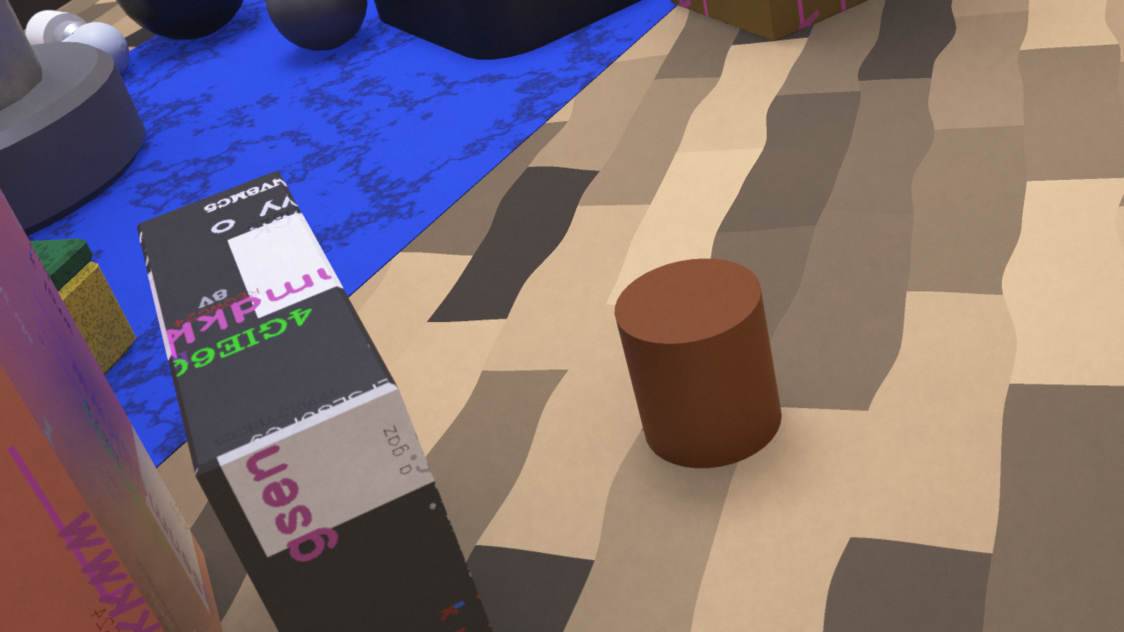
Input: Say how far the cylinder at pixel (700, 362) is from the box at pixel (300, 423).
(a) 0.8 in
(b) 3.6 in
(c) 0.4 in
(d) 1.7 in
Output: b
Input: How far is the surface at (141, 294) from me, looking through this camera?
(a) 126.2 in
(b) 59.7 in
(c) 28.3 in
(d) 13.4 in
Output: d
Input: Is the surface at (252, 604) farther from the camera than the box at pixel (300, 423), or is it the other way around?
(a) the box at pixel (300, 423)
(b) the surface at (252, 604)
Output: b
Input: How far from the surface at (141, 294) is the surface at (445, 97)?
(a) 5.0 in
(b) 3.4 in
Output: a
Input: I want to know how far the cylinder at pixel (700, 362) is from the camera.
(a) 13.0 in
(b) 8.3 in
Output: b
